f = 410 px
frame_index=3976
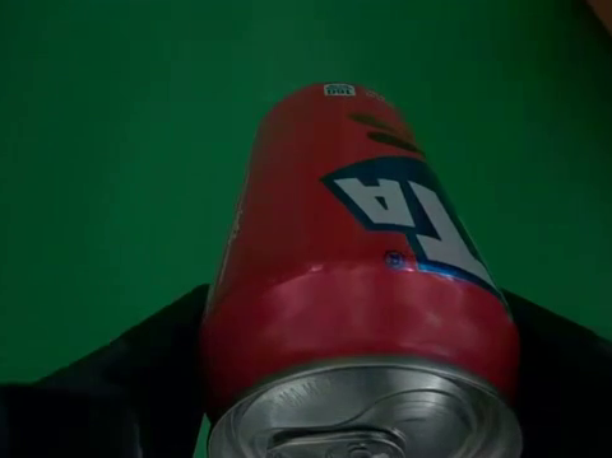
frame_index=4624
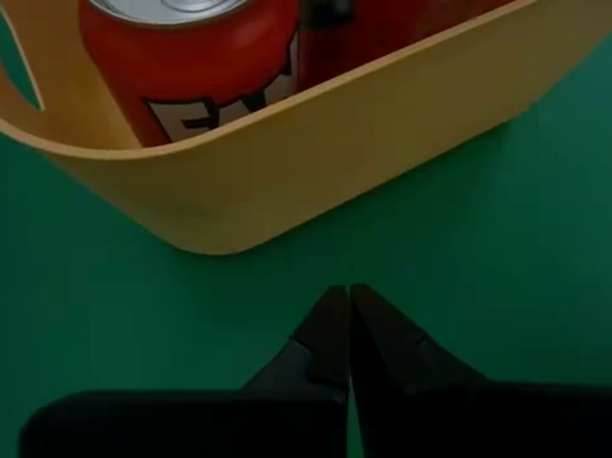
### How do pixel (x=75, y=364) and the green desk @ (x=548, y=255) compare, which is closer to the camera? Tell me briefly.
The closer one is pixel (x=75, y=364).

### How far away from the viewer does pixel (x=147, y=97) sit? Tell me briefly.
Roughly 11.5 cm from the viewpoint.

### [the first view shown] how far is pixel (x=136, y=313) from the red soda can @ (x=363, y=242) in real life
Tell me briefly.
23.4 cm

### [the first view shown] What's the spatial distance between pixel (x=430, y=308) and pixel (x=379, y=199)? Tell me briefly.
roughly 2.5 cm

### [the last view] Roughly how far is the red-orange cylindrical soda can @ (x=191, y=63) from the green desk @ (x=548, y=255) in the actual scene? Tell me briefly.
They're about 19.7 cm apart.

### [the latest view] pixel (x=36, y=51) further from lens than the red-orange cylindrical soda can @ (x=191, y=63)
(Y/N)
Y.

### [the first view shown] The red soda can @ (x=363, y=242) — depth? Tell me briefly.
Roughly 7.4 cm.

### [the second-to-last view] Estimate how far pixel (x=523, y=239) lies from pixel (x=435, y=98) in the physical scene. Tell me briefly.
About 10.2 cm apart.

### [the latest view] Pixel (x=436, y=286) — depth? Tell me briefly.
It's roughly 20.6 cm from the lens.

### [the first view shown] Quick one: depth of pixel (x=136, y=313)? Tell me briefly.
It's about 26.7 cm away.

